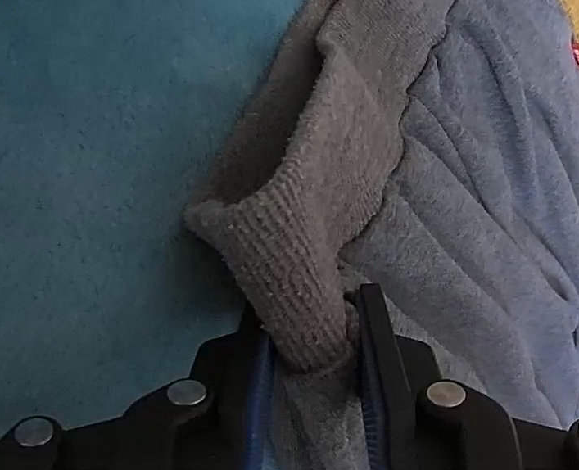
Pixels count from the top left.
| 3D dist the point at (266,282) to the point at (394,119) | 90 mm |
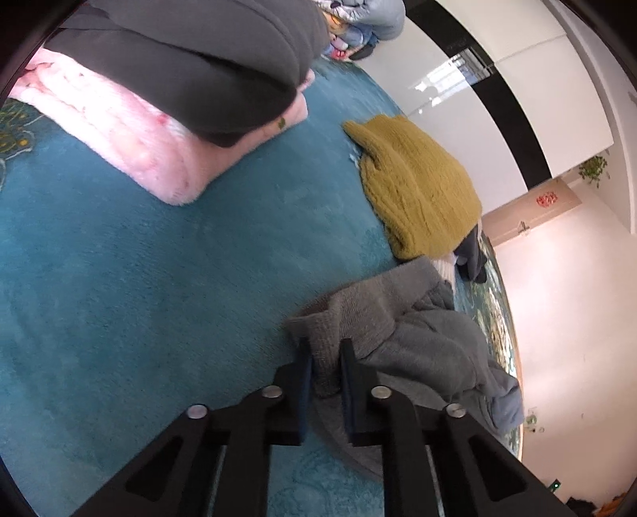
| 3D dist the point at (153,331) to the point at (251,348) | 51 mm |
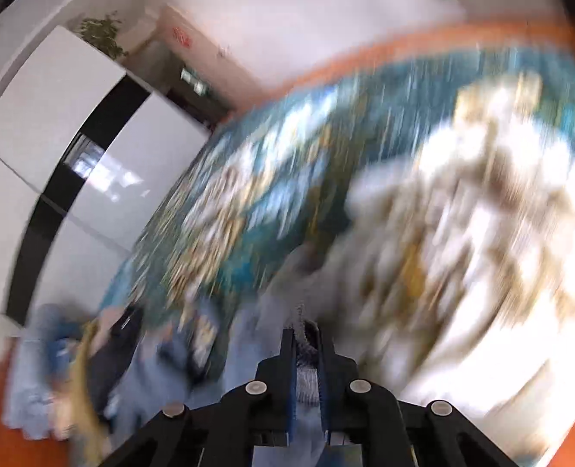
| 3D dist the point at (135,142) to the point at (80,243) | 798 mm |
